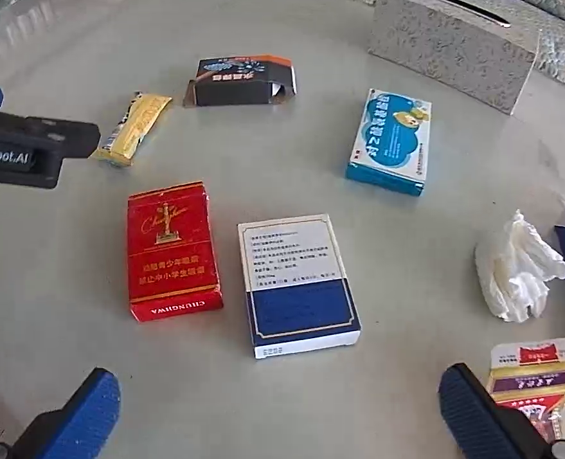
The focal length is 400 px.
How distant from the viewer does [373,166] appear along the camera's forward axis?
0.955ft

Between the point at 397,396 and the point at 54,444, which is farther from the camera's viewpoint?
the point at 397,396

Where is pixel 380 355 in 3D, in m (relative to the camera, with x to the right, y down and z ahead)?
(0.059, 0.075, 0.222)

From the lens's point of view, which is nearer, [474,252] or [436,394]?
[436,394]

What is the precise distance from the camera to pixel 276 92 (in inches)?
14.42

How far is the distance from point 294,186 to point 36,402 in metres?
0.240

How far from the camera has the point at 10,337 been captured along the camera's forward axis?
221 millimetres

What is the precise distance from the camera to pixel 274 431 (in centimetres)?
19.5

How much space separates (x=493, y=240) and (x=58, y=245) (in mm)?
316

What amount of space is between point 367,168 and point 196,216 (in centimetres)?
13.2

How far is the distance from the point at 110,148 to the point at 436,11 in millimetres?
351

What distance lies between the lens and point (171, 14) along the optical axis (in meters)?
0.515

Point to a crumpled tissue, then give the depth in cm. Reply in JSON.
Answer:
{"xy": [516, 269], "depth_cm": 21.8}

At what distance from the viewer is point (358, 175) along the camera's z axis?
0.301 metres

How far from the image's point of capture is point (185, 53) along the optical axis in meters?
0.432

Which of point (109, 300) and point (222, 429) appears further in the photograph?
point (109, 300)

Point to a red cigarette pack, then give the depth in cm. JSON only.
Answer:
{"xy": [172, 251], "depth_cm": 23.7}

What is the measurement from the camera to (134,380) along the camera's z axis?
0.210 meters

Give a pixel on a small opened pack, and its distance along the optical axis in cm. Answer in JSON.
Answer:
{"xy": [532, 382], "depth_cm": 16.8}

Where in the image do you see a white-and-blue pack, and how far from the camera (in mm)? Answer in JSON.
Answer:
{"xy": [297, 285], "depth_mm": 227}

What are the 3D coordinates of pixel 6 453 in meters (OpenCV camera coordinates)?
(-0.062, 0.048, 0.060)
